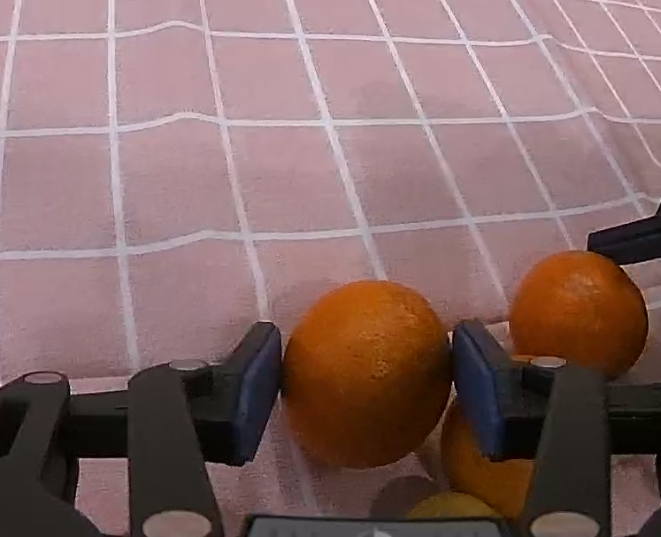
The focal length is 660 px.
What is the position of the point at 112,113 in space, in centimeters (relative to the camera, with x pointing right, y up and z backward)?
(-7.6, 5.2, -21.6)

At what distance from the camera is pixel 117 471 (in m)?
0.16

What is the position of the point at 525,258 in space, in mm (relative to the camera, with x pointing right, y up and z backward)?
(69, 3, -229)

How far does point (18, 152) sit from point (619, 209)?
22.8 cm

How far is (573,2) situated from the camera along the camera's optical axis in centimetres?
33.3

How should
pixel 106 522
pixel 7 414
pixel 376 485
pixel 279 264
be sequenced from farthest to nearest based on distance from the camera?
pixel 279 264 → pixel 376 485 → pixel 106 522 → pixel 7 414

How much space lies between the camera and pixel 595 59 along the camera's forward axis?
12.09 inches

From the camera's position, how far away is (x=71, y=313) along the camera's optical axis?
178 mm

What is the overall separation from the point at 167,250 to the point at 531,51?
19.9 centimetres

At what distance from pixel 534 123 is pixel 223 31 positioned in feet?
0.45

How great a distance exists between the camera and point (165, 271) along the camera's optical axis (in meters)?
0.19

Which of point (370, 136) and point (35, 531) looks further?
point (370, 136)

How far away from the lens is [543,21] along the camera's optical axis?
31.0cm

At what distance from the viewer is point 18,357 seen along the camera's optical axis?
16.8cm

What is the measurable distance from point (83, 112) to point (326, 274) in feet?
0.33

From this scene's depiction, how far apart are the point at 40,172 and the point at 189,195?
50 mm

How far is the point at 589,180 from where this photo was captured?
0.26 meters

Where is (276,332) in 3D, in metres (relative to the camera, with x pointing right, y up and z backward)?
(-0.013, -0.015, -0.157)

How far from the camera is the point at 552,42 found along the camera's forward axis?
11.80 inches

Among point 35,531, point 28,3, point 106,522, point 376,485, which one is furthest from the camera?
point 28,3

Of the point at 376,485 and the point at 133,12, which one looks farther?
the point at 133,12

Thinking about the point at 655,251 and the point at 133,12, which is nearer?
the point at 655,251

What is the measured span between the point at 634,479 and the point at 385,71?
18.3 centimetres
